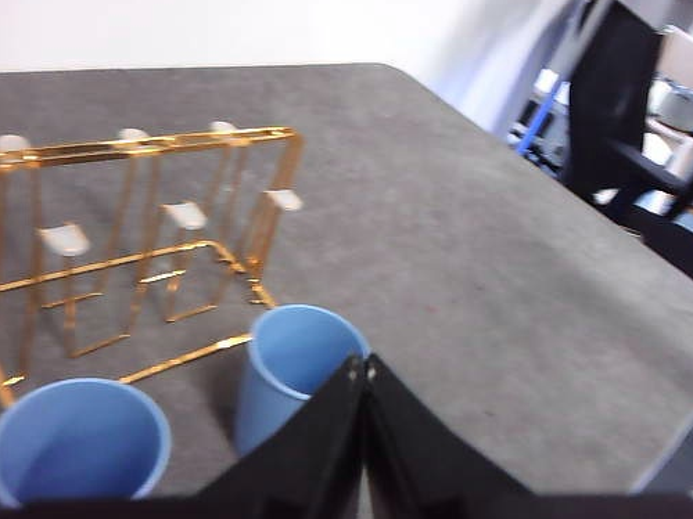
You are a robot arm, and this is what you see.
The cups lies at roughly 0.35 metres from the camera.
The in-plane displacement between the gripper axis and the cups amounts to 0.16 metres left and 0.15 metres down.
